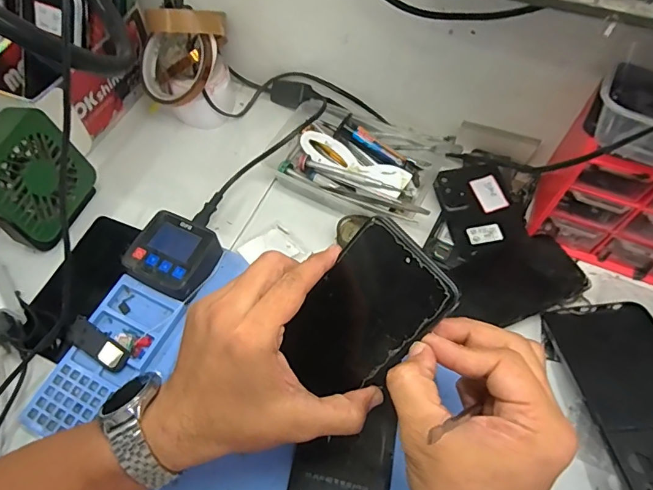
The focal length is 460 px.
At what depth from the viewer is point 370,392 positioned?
29.8 cm

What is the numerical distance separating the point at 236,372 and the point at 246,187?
26.7 centimetres

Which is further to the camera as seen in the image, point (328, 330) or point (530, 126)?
point (530, 126)

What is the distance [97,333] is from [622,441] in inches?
16.60

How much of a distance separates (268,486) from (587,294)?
0.329m

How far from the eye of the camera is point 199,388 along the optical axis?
26.5 cm

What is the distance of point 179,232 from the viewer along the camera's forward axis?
1.374 feet

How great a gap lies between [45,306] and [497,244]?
43.9 cm

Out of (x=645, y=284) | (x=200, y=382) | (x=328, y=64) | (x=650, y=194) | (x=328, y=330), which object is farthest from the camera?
(x=328, y=64)

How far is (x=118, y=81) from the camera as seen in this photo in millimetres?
513

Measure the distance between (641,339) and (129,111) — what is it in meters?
0.570

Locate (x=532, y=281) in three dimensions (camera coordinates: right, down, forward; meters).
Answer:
(0.184, 0.035, 0.432)

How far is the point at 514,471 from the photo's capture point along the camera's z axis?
9.06 inches

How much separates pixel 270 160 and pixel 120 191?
0.548 ft

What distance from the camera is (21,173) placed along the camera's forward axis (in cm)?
39.3

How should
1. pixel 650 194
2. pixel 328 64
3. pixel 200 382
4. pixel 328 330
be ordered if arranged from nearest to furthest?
1. pixel 200 382
2. pixel 328 330
3. pixel 650 194
4. pixel 328 64

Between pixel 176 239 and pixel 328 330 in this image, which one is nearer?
pixel 328 330

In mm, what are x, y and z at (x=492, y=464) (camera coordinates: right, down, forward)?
(83, 112, 234)

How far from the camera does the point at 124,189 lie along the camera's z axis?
488mm

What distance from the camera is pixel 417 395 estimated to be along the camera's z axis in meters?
0.251

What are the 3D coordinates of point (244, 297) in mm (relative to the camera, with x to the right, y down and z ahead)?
(-51, 32, 276)

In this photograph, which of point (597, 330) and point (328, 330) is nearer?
point (328, 330)

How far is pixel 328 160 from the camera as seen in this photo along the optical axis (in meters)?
0.502
